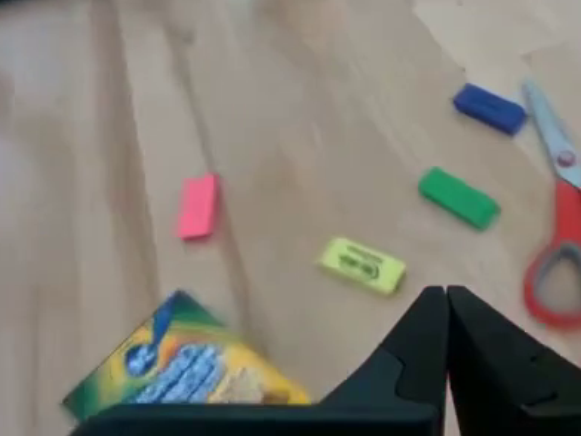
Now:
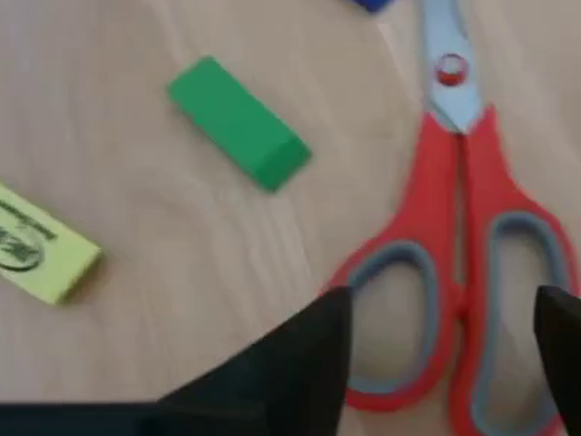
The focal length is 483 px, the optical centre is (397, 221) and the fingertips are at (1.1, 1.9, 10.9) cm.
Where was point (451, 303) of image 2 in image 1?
out of view
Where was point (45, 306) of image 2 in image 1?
[380, 298]
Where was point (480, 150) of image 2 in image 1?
out of view
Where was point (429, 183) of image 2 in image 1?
[570, 215]
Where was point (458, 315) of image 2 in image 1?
out of view
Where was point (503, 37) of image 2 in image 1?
out of view
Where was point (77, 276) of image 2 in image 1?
[398, 279]
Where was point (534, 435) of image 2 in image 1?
out of view
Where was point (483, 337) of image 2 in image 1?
out of view
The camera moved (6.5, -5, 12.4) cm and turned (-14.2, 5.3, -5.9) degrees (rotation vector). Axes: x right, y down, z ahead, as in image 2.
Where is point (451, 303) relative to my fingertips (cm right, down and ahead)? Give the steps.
In image 1: out of view, so can't triangulate
Depth by eye ≈ 13.1 cm
Right of the camera = (x - centre x) × depth / focal length = (451 - 397) × 13.1 / 483 = 1.5 cm
Down from the camera = (y - centre y) × depth / focal length = (303 - 221) × 13.1 / 483 = 2.2 cm
From the fingertips = (right, down, depth) - fingertips = (1.5, 2.2, 13.1) - (1.1, 1.9, 10.9) = (0.4, 0.3, 2.2) cm
Between the fingers? no
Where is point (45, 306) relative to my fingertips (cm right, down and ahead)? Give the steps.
In image 1: (380, 298)
Lens distortion: small
Without the rotation = (380, 298) rotated by (14.2, -5.3, 5.9) degrees = (333, 173)
Disparity in x = 333 - 45 = 288 px
Pixels from centre = 333 - 397 = -64 px
Depth = (focal length × move right - pixels from centre × move ahead) / disparity = (483 × 6.5 - (-64) × 12.4) / 288 = (3139.5 - (-793.6)) / 288 = 3933.1 / 288 = 13.7 cm
Right of the camera ≈ -10.2 cm
Down from the camera ≈ 2.4 cm
From the fingertips = (right, down, depth) - fingertips = (-10.2, 2.4, 13.7) - (1.1, 1.9, 10.9) = (-11.3, 0.5, 2.8) cm
Between the fingers? no
